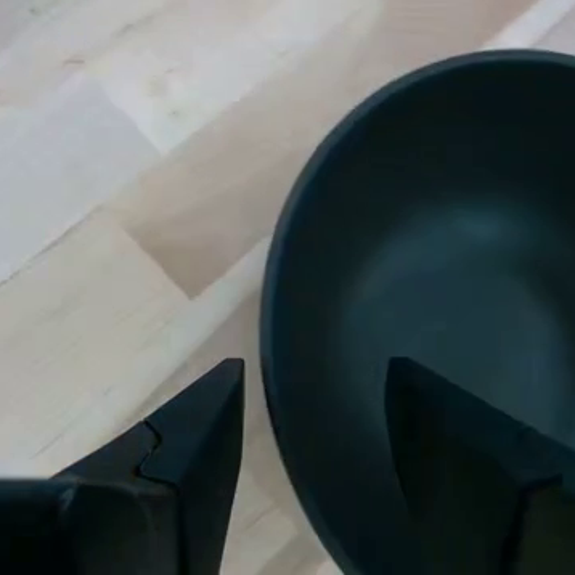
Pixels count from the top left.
Along the camera's viewing axis, the black bowl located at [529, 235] is 0.17 metres out.
In this camera frame, the fingers aim at the black bowl once they move up.
Relative to the jaws, the side-to-side position of the black bowl is 0.08 metres to the right.
